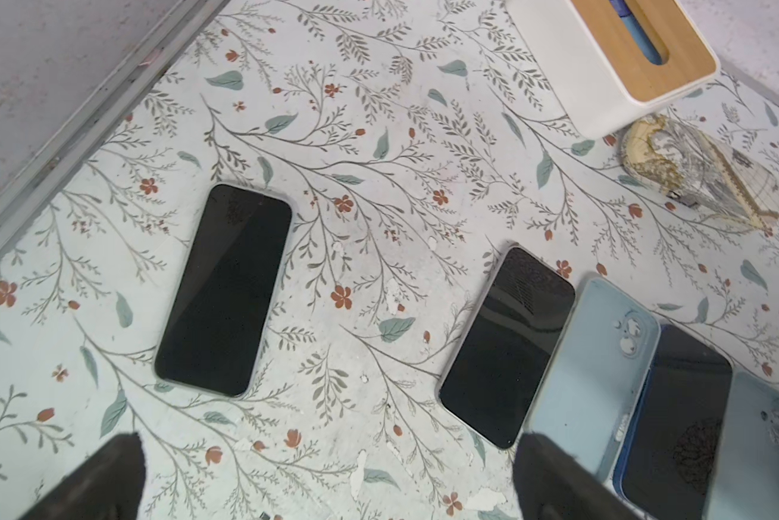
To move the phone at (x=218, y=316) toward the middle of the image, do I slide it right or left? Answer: right
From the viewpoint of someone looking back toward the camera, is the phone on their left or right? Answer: right
